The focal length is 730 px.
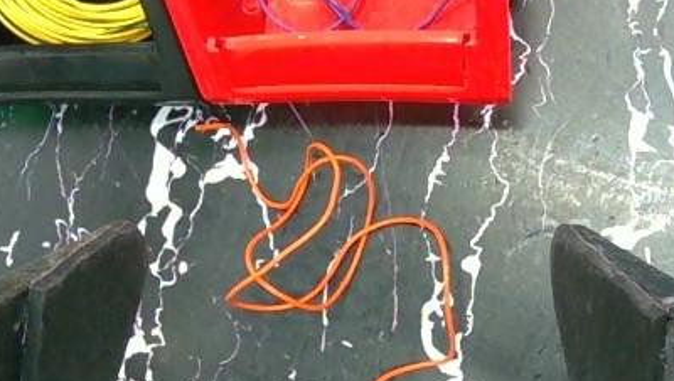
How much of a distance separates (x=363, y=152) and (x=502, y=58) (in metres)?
0.08

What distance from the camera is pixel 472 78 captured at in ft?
0.82

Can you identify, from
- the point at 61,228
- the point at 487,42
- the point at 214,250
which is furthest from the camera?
the point at 61,228

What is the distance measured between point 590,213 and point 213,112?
0.16 metres

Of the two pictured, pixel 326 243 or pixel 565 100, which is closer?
pixel 565 100

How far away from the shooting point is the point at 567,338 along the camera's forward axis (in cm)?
13.6

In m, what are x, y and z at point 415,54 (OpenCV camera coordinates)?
(0.028, -0.047, 0.251)

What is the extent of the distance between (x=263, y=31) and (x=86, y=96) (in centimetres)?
7.8

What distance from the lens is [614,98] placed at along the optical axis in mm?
267

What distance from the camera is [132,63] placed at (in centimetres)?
28.9

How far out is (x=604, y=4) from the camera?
273mm

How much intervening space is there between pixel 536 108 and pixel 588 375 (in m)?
0.17

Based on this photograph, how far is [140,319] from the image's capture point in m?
0.32

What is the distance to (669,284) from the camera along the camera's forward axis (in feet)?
0.34

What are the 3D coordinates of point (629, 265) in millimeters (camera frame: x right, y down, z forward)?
(46, 12, 112)

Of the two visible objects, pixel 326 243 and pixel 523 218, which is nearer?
pixel 523 218

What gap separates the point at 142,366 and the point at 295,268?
8.0 centimetres

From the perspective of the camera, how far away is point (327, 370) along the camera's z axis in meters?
0.29

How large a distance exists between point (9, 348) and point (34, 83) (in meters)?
0.24

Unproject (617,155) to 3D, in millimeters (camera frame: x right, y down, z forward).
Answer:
(104, -13, 264)

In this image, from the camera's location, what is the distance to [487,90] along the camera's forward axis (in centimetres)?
25.2

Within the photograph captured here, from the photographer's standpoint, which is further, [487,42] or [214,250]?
[214,250]

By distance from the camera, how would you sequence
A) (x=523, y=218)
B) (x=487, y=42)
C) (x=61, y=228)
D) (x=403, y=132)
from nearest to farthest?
1. (x=487, y=42)
2. (x=523, y=218)
3. (x=403, y=132)
4. (x=61, y=228)
